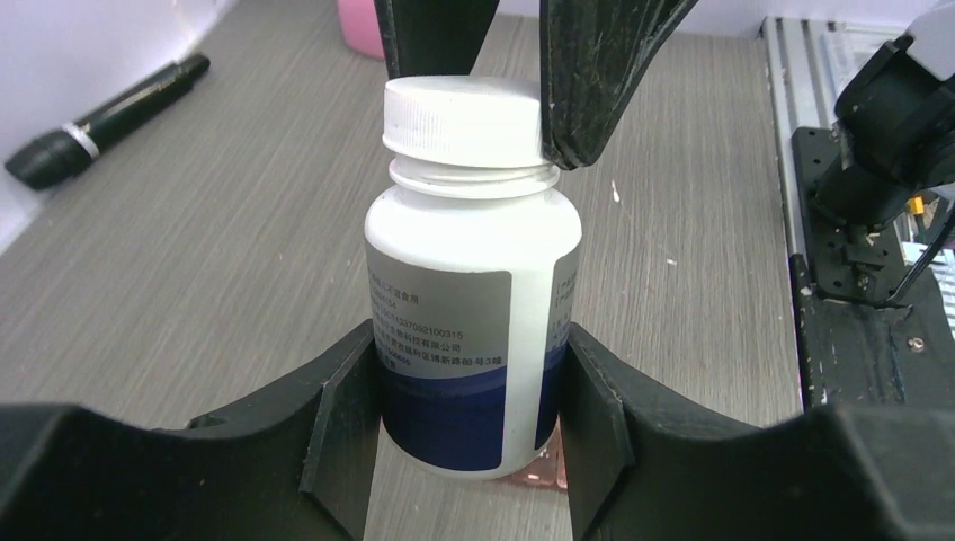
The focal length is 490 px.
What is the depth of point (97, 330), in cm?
40.7
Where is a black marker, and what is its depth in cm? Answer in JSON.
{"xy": [61, 152], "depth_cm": 48.3}
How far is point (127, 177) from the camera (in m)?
0.505
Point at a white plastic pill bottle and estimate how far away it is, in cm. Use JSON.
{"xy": [472, 230], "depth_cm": 9.3}
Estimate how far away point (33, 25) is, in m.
0.480
